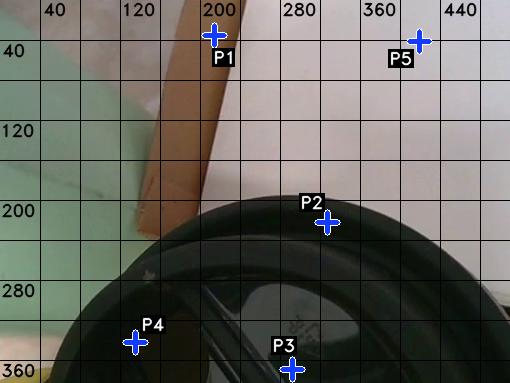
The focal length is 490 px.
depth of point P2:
80 millimetres.
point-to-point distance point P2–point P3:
24 millimetres.
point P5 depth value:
175 millimetres.
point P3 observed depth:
70 millimetres.
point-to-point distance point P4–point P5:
145 millimetres.
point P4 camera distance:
82 millimetres.
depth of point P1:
203 millimetres.
